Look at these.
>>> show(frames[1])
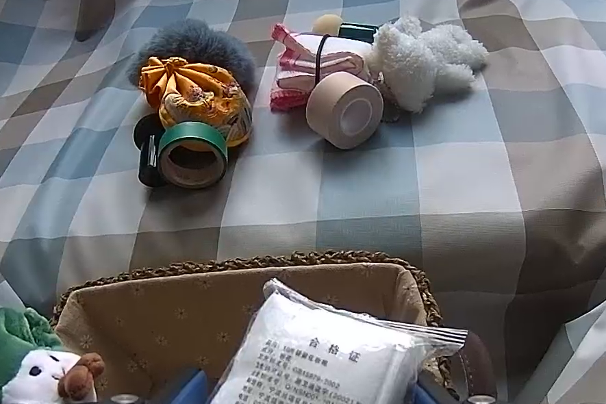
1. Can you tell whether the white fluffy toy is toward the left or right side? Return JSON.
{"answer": "right"}
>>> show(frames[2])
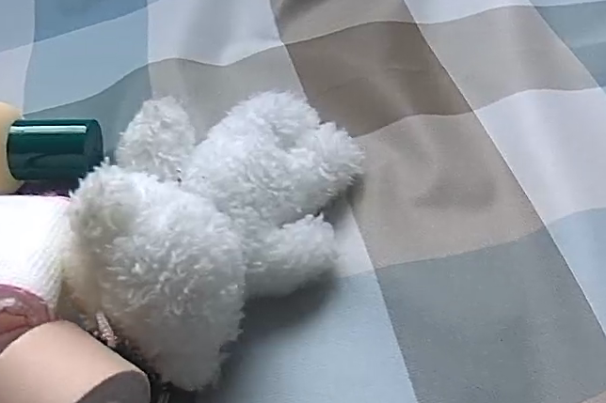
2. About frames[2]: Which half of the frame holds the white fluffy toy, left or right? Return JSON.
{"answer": "left"}
